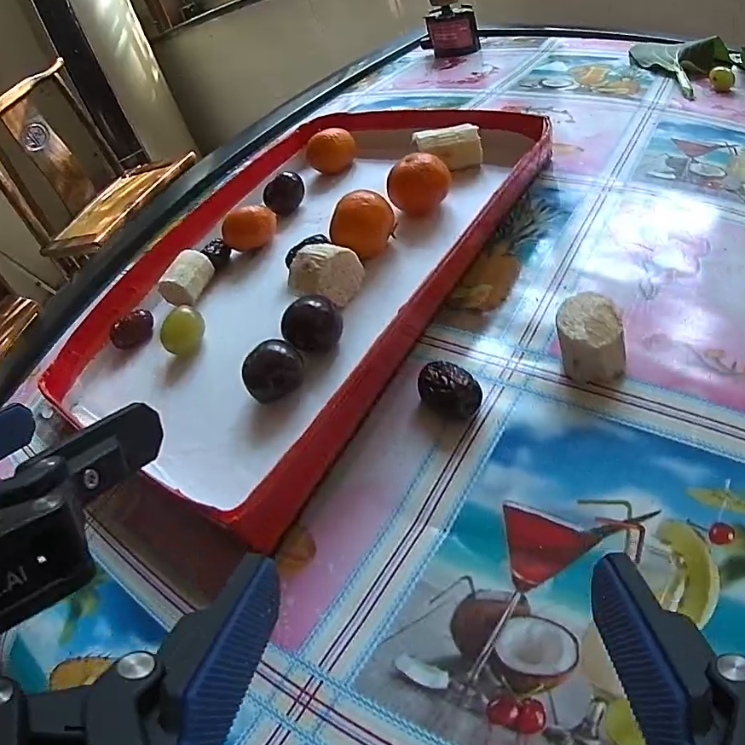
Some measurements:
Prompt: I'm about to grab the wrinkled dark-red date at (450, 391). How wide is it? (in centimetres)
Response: 1.9cm

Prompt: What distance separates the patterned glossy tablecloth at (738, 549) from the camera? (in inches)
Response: 5.9in

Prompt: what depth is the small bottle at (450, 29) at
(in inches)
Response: 18.3in

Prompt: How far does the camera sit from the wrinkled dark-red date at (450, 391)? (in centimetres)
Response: 19.0cm

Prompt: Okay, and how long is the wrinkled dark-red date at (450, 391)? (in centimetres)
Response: 2.7cm

